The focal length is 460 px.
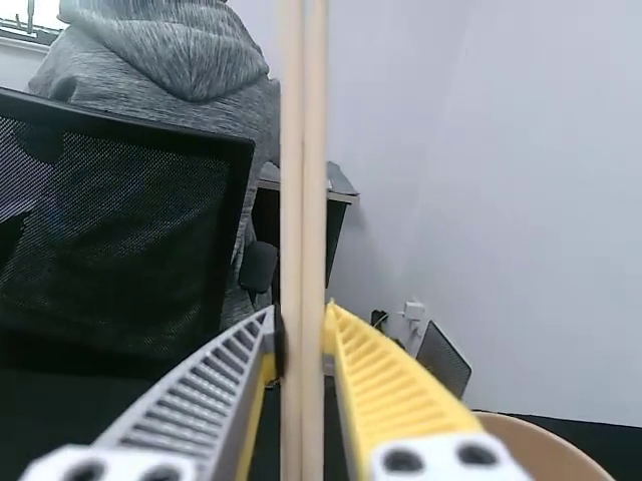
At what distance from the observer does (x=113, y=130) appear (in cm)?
62.1

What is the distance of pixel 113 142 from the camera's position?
62.8cm

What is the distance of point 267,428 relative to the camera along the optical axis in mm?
422

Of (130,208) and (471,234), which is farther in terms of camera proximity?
(471,234)

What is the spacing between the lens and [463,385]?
1.238m

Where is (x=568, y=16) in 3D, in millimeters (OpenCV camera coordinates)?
(584, -495, 1032)

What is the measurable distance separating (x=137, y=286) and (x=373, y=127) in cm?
114.7

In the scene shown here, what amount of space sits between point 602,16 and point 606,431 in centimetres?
84.9

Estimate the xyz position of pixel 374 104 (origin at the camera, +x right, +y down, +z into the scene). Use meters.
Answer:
(0.231, -0.465, 1.628)

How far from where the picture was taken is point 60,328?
29.16 inches

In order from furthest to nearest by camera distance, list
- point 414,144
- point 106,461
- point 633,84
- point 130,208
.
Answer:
1. point 414,144
2. point 633,84
3. point 130,208
4. point 106,461

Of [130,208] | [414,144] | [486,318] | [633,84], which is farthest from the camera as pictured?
[414,144]

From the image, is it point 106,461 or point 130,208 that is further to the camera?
point 130,208

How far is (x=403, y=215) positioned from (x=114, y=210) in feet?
3.816

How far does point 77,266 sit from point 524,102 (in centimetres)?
105.7

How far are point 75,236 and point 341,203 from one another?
104.2 cm

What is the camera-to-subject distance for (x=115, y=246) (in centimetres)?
69.1

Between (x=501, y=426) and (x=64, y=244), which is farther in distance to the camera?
(x=64, y=244)

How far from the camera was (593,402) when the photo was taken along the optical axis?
2.830 feet

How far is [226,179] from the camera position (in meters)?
0.687

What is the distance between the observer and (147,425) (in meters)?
0.083

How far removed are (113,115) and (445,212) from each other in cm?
105.4

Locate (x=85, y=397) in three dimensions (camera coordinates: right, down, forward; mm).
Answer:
(-205, 148, 418)
